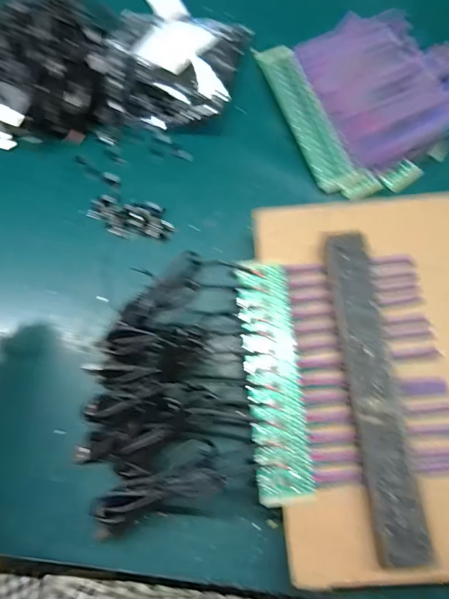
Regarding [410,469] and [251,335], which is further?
[251,335]

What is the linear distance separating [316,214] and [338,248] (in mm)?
44

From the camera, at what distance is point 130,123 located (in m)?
0.411

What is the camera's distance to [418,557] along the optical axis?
23.1 cm

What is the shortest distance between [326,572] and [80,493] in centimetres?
17.0

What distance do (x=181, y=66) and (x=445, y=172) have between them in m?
0.263

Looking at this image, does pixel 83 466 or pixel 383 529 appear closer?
pixel 383 529

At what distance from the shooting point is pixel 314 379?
28.3 centimetres

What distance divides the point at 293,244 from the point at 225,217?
0.084 m

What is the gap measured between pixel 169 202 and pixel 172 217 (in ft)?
0.059

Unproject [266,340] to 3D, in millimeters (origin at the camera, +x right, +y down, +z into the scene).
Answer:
(29, 29, 294)

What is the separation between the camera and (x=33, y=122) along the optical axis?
0.390 metres

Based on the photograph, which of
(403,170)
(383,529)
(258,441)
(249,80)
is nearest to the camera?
(383,529)

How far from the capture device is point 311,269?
12.23 inches

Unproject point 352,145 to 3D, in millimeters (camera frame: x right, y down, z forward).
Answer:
(115, -138, 374)

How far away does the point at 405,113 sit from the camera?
373 millimetres

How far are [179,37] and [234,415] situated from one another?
0.357 meters

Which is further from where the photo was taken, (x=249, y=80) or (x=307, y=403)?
(x=249, y=80)

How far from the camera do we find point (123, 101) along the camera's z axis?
16.37 inches

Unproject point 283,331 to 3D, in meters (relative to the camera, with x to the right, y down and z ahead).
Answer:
(0.042, 0.023, 0.295)

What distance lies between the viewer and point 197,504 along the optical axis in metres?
0.287

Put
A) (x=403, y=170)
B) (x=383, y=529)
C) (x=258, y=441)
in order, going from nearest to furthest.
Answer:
1. (x=383, y=529)
2. (x=258, y=441)
3. (x=403, y=170)

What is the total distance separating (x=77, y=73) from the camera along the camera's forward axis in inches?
15.07
